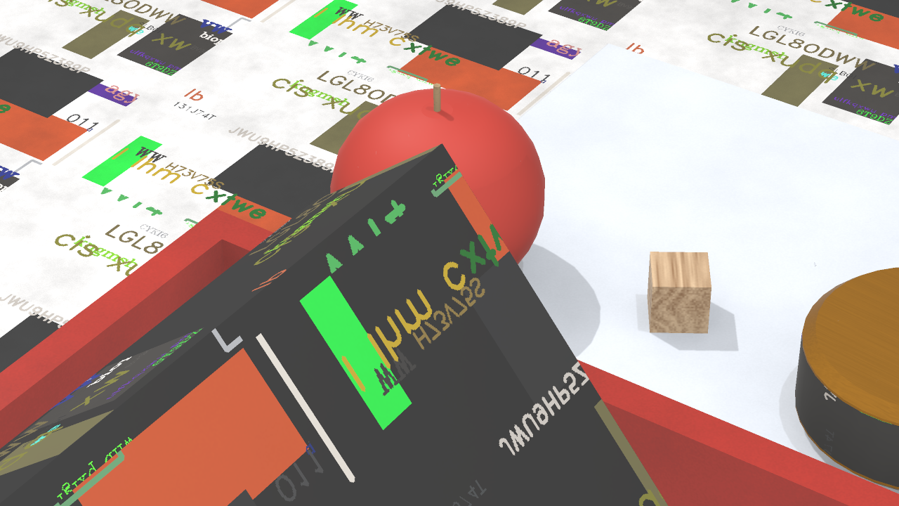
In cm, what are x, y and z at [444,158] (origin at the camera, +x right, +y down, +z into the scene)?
(-0.1, -2.3, 53.1)

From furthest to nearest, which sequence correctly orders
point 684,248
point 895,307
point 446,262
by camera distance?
point 684,248 > point 895,307 > point 446,262

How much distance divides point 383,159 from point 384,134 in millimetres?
11

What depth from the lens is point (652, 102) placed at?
2.960ft

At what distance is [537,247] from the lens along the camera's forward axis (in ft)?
2.70

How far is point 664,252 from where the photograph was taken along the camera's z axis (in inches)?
30.89

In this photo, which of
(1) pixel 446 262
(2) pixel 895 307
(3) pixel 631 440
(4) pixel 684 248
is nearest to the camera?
(1) pixel 446 262

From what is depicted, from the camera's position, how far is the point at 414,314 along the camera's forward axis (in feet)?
1.68

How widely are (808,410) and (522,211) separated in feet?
0.40

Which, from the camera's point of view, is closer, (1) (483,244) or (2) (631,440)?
(1) (483,244)

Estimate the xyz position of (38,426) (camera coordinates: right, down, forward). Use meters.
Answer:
(-0.092, 0.039, 0.491)

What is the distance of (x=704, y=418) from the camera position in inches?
24.78

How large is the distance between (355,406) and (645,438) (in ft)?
0.53

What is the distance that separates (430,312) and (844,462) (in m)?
0.25

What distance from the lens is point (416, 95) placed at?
779mm

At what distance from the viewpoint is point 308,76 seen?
2256mm

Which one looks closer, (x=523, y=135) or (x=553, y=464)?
(x=553, y=464)

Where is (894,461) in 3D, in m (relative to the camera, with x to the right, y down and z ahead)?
(0.143, 0.067, 0.703)

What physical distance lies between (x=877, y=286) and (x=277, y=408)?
1.058ft

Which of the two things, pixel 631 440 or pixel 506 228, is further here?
pixel 506 228

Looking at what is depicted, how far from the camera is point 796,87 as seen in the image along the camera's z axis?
223.5 cm

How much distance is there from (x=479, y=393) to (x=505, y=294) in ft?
0.09

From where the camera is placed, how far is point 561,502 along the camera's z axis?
0.53 meters
